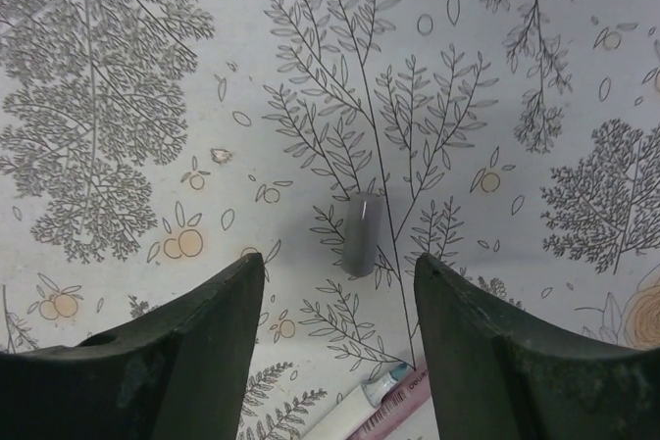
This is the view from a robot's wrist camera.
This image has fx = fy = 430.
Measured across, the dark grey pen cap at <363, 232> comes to 1.3 cm.
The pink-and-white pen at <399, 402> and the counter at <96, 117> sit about 16.1 cm from each other.
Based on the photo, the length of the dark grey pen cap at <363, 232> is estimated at 3.4 cm.
